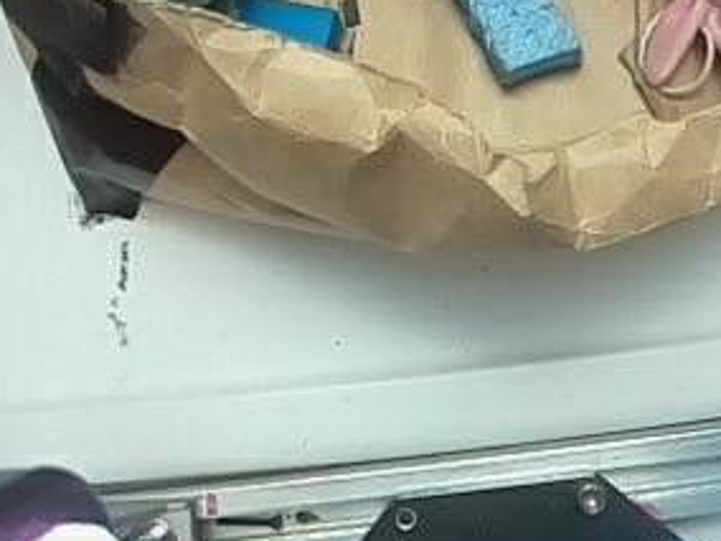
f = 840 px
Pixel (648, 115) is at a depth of 28.1 centimetres.
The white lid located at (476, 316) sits 28.5 centimetres from the camera.
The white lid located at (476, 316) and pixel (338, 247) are 5.2 centimetres apart.
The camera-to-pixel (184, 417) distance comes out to 28.9 centimetres.
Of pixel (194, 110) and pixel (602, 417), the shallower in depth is pixel (194, 110).
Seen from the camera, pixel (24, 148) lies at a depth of 29.6 centimetres.
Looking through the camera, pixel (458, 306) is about 28.5 centimetres away.
